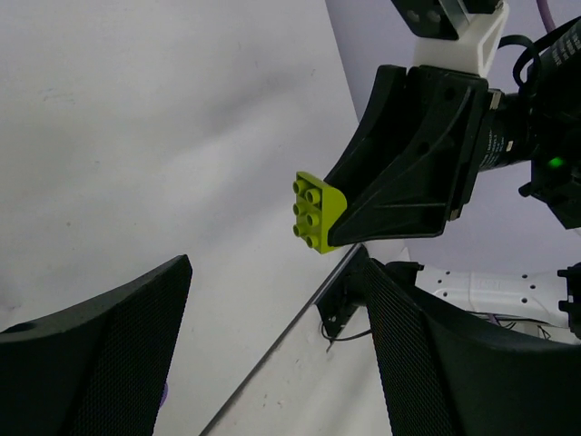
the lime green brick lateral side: Right.
